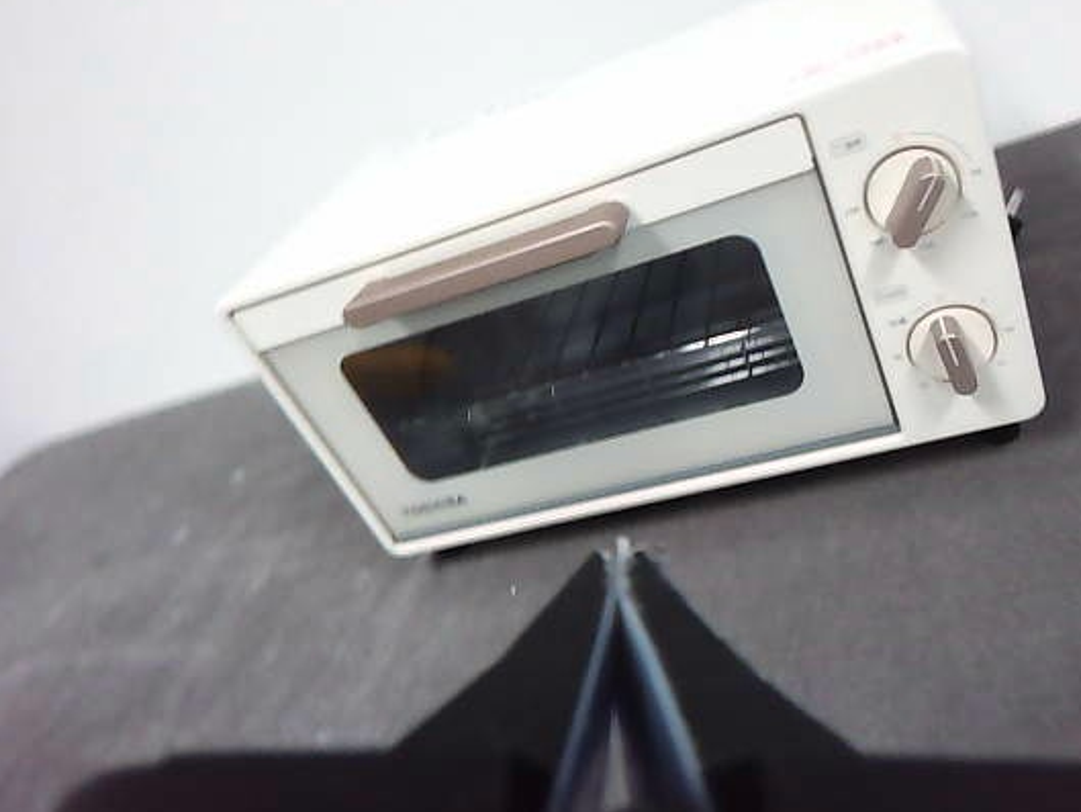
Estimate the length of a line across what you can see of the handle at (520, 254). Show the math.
Physical size ≈ 13.3 cm
Endpoints: (344, 314), (627, 218)
Size in pixels = √((627 - 344)² + (314 - 218)²) = 299 px
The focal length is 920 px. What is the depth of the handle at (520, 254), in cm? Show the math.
Depth = focal length · physical size / size in pixels = 920 · 13.3 / 299 = 40.9 cm
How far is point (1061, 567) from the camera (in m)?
0.384
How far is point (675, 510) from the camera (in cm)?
51.2
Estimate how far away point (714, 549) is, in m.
0.474
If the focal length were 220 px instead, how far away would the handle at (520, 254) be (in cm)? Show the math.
Depth = focal length · physical size / size in pixels = 220 · 13.3 / 299 = 9.8 cm
